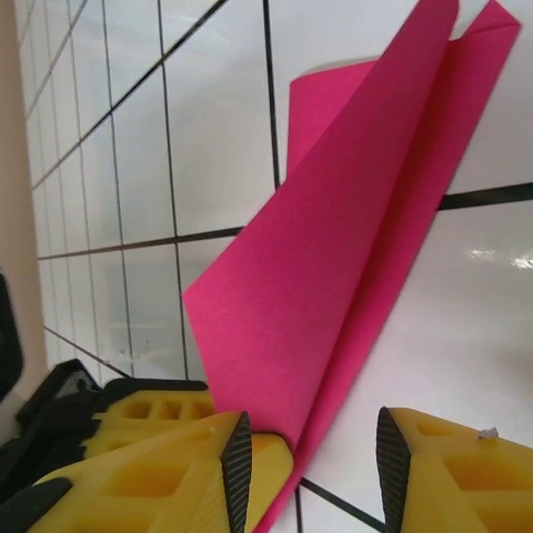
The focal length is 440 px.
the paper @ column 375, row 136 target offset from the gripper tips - Right: 0.015 metres, up: 0.054 metres, forward: 0.045 metres.
